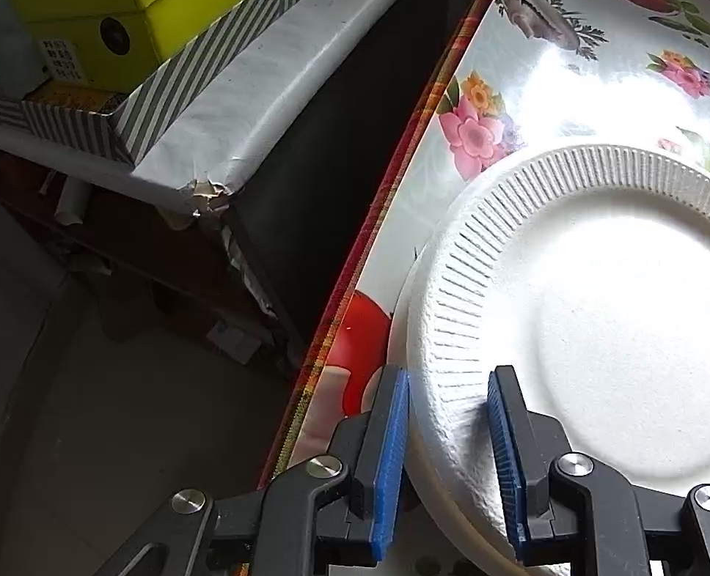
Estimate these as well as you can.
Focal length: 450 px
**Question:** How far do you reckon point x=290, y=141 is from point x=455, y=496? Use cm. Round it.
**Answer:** Approximately 22 cm.

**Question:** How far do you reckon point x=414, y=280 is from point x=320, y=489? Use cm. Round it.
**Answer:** Approximately 8 cm.

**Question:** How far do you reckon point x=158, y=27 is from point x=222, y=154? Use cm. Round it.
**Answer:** Approximately 8 cm.

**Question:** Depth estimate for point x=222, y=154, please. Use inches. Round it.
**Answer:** Approximately 8 in.

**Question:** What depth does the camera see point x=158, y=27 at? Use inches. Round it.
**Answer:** Approximately 7 in.

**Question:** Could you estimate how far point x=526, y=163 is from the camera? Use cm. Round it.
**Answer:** Approximately 15 cm.

